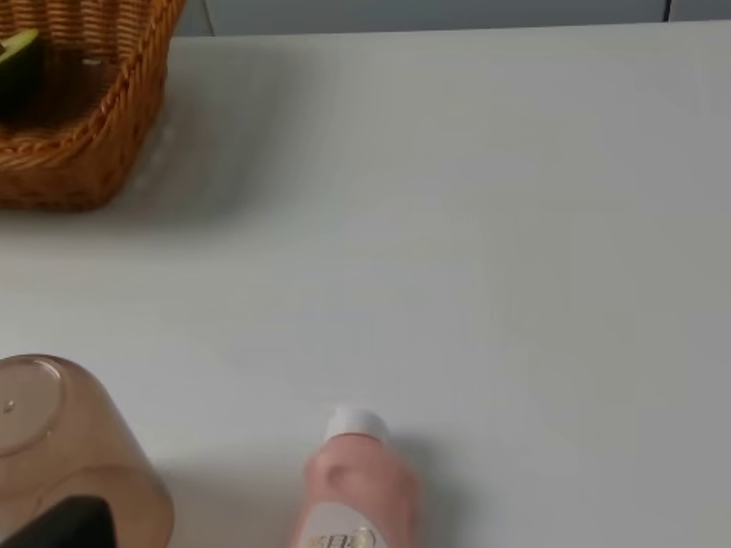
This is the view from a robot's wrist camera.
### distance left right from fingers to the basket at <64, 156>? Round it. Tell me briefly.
Best guess: 19 centimetres to the left.

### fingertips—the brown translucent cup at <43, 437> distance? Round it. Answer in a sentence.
I'd put it at 26 centimetres.

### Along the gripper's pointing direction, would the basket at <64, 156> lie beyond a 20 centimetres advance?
Yes

